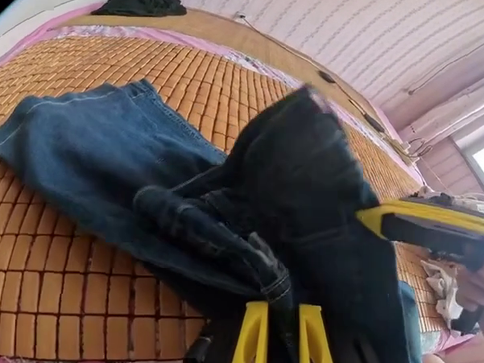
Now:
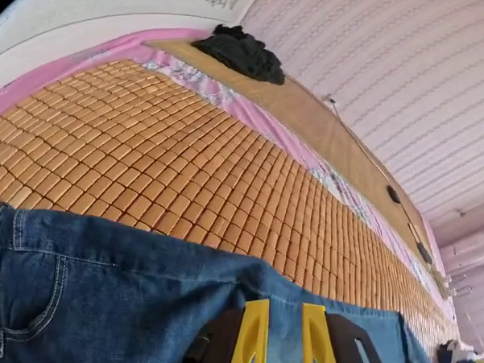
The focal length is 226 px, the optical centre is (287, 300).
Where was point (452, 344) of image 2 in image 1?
[421, 190]
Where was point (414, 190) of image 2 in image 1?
[353, 78]
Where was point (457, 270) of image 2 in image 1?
[421, 147]
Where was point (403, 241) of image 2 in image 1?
[348, 113]
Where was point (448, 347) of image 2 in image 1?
[417, 193]
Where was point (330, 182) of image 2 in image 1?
[244, 62]
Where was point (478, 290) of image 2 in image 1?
[447, 163]
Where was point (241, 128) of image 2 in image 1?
[146, 42]
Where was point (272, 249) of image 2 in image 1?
[182, 92]
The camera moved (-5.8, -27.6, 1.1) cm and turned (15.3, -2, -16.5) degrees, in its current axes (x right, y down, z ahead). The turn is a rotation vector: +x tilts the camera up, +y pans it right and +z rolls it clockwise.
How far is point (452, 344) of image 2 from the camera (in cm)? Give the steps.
Same point in image 1: (421, 190)
Lens distortion: too large to triangulate
Estimated depth ≈ 90.1 cm
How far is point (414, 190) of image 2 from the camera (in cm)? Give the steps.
Same point in image 1: (353, 78)
Lens distortion: too large to triangulate
Estimated depth ≈ 173.7 cm
